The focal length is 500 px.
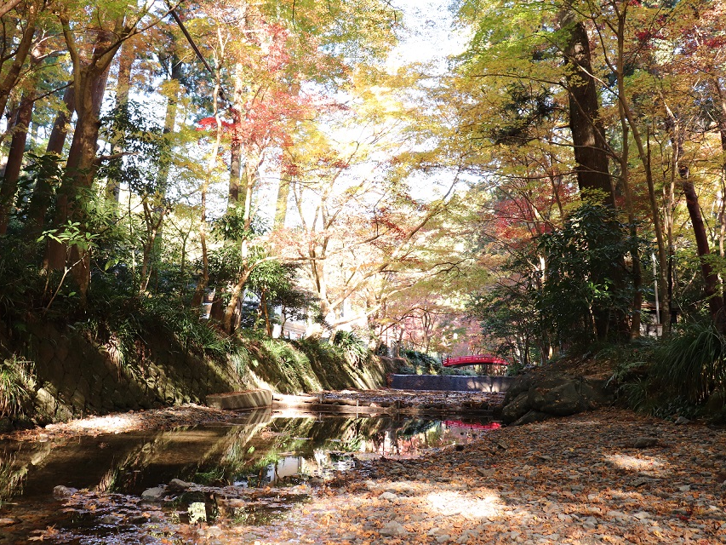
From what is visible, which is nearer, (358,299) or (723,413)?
(723,413)

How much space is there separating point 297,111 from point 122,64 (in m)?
5.50

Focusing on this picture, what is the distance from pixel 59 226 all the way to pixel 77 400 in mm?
2107

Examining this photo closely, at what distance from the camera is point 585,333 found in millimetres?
8751

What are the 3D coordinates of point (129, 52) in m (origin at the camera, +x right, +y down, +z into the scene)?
(-5.21, -4.91, 11.15)

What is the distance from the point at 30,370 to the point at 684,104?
33.6ft

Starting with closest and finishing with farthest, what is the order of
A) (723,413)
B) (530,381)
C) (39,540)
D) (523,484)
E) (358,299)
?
1. (39,540)
2. (523,484)
3. (723,413)
4. (530,381)
5. (358,299)

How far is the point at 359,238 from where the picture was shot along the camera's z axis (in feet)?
44.2

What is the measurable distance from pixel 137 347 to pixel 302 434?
2.69m

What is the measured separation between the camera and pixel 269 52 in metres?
9.34

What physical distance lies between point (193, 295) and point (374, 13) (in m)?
6.65

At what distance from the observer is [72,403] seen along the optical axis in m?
5.58

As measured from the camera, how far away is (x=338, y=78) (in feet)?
38.0

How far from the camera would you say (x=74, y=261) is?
649cm

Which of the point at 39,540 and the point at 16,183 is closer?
the point at 39,540

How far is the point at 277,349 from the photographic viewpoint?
1153cm

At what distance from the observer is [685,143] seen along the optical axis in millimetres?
9893

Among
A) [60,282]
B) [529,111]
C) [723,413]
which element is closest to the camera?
[723,413]

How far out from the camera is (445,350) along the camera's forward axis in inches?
1120

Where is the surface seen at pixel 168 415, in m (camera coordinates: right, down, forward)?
(-2.54, 1.88, 6.55)

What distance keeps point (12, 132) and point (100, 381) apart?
6.24 meters

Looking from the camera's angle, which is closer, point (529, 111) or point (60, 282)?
point (60, 282)

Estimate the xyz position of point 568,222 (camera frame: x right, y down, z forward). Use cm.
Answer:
(359, -87, 887)
